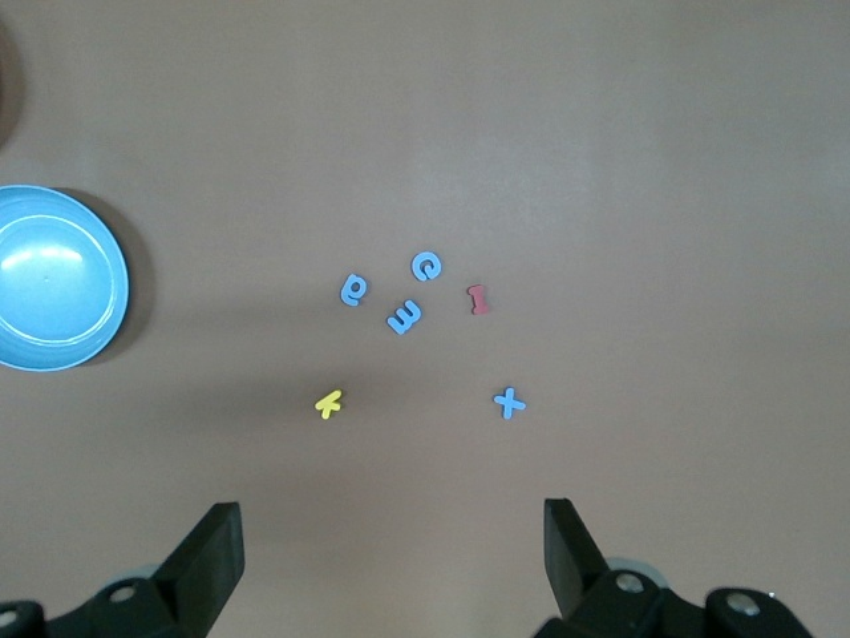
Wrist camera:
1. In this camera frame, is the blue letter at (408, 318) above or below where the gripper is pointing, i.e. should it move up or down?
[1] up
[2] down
1
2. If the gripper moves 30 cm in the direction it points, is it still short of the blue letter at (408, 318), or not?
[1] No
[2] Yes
2
